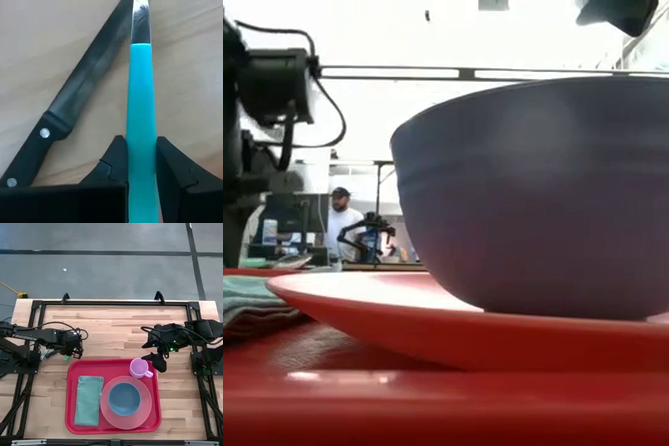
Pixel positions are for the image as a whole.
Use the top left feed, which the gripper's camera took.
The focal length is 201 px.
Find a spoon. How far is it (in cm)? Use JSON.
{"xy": [139, 106], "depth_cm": 9.5}
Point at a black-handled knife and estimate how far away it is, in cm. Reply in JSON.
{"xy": [62, 111], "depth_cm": 12.5}
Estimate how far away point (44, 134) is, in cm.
12.3
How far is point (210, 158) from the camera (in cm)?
13.7
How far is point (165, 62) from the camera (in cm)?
12.8
